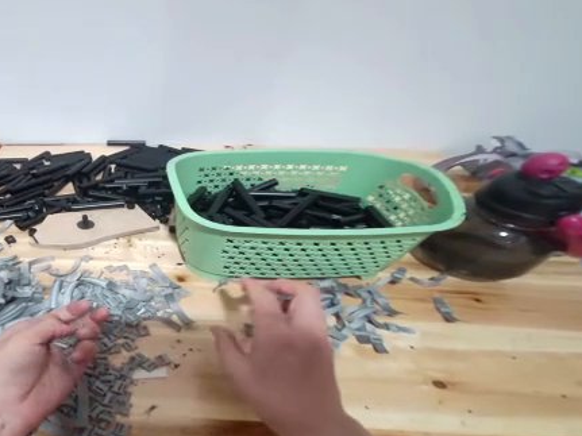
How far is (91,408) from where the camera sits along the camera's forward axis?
29.4 cm

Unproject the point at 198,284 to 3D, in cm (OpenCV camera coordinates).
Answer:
(-9.5, 9.7, 46.4)

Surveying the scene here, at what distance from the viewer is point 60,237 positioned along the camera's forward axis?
0.463m

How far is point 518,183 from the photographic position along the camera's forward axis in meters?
0.542

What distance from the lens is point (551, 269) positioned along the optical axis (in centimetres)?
67.0

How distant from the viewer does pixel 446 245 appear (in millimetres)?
589

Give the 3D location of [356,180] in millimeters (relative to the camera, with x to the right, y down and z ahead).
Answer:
(71, -60, 601)

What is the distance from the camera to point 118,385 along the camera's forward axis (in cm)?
32.1

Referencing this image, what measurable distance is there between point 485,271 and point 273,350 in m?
0.362

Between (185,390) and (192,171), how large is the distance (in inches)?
13.05

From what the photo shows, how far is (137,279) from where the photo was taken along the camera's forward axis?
0.436m

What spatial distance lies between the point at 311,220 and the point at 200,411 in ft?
0.975

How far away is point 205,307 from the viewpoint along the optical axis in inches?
17.24

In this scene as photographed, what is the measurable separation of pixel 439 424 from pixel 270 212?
0.294m

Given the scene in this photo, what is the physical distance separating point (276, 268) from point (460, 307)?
20.2cm

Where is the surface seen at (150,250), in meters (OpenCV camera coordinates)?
(-0.162, 0.051, 0.495)

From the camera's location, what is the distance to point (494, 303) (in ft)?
1.868
